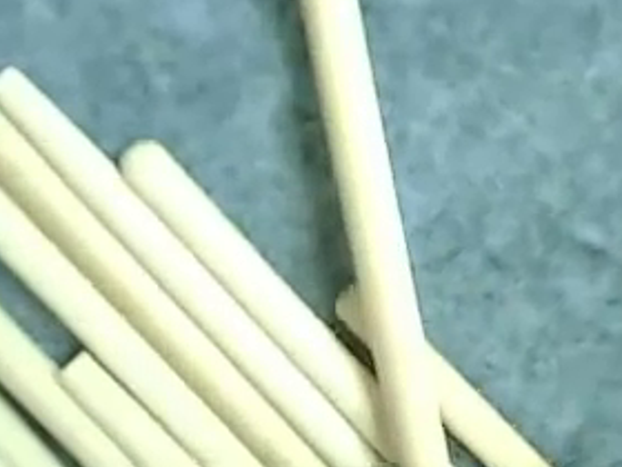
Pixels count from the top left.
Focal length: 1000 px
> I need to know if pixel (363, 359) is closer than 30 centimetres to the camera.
Yes
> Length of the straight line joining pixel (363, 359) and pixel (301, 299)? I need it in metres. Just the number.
0.011
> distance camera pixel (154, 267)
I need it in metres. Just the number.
0.118
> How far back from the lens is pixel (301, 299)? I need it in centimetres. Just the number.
12.0
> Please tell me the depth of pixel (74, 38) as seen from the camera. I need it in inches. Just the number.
4.5
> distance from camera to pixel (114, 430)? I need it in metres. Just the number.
0.123
